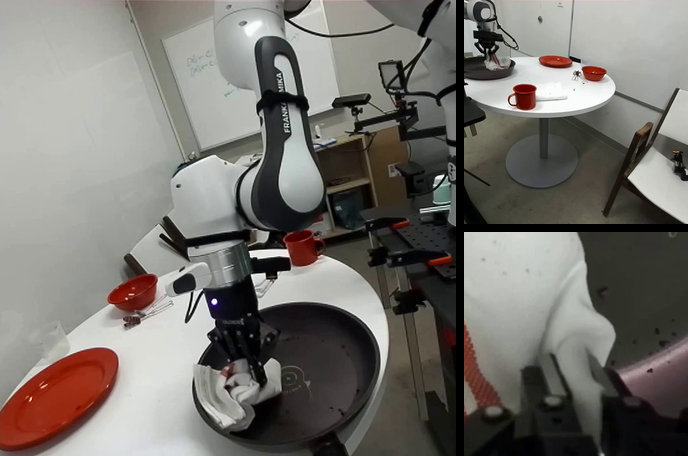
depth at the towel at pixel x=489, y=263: 16 cm
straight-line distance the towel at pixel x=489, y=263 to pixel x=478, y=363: 4 cm
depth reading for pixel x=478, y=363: 16 cm
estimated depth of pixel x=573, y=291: 17 cm
